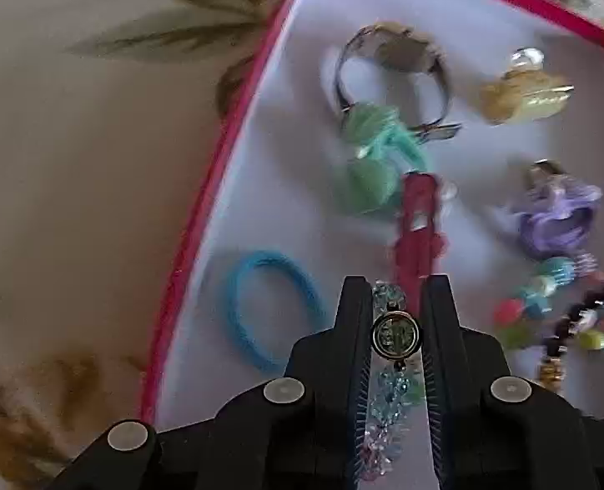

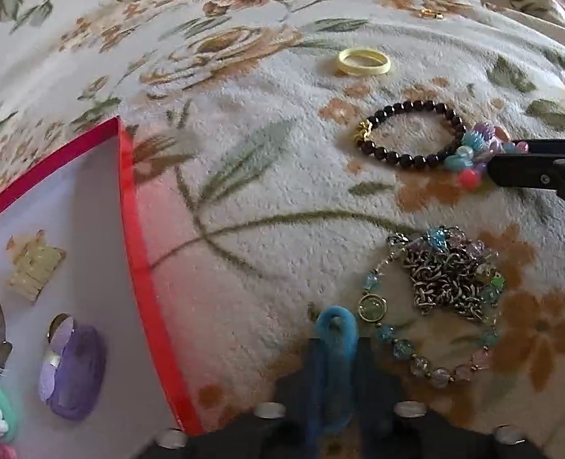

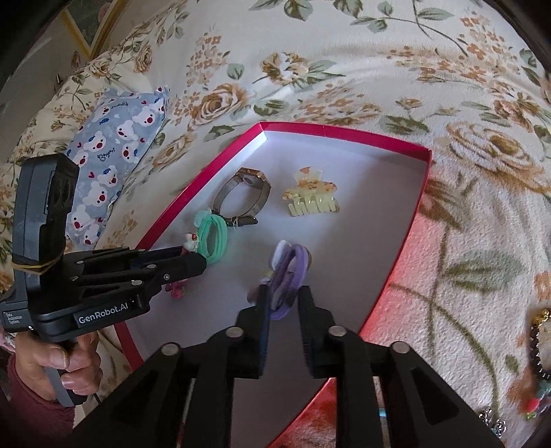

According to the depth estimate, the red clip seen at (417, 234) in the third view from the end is 20.1 centimetres from the camera.
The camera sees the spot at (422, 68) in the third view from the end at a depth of 26.2 centimetres.
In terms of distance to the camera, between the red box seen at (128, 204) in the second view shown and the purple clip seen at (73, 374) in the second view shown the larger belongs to the red box.
